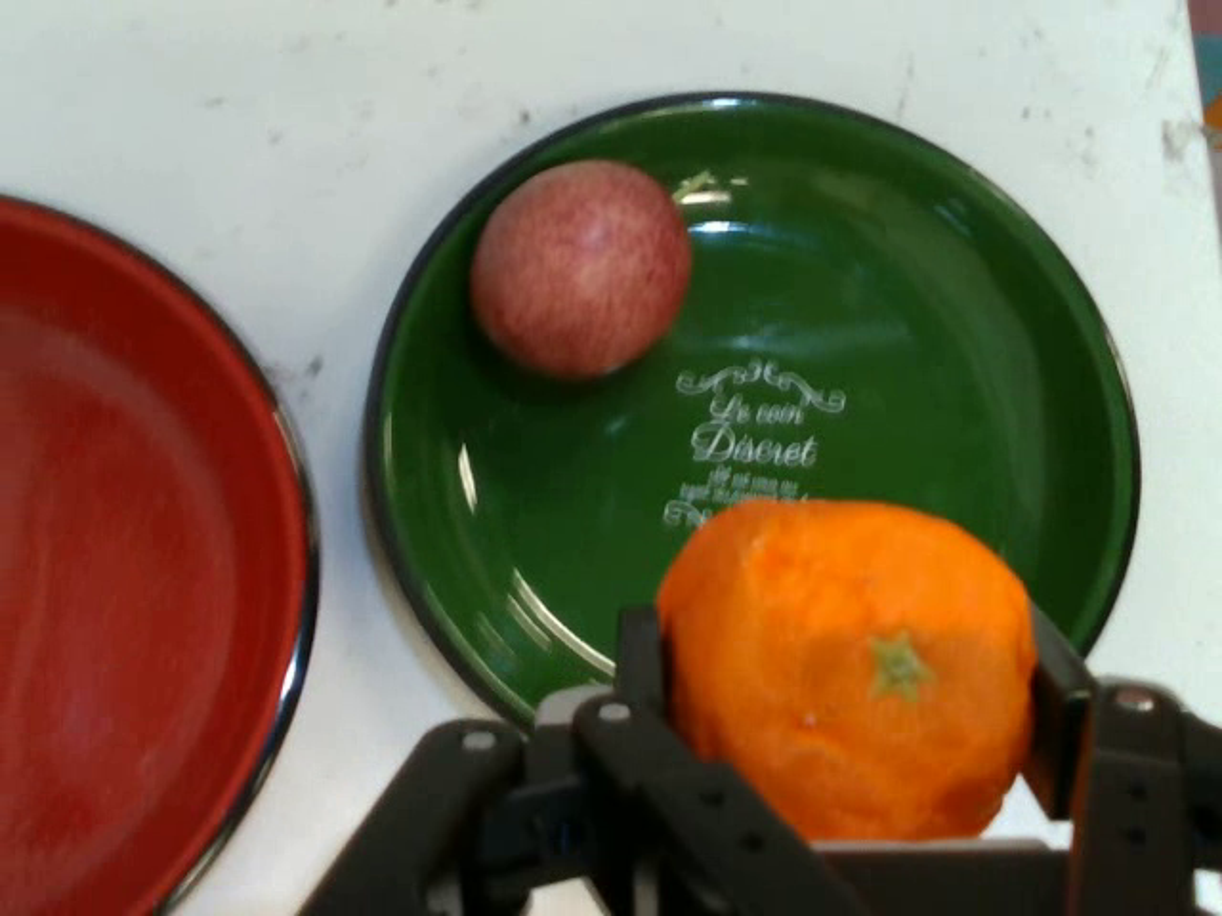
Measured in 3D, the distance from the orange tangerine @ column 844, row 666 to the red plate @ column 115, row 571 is 0.259 m.
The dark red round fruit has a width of 0.064 m.
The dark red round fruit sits 0.323 m from the camera.
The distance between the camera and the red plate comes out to 0.340 m.
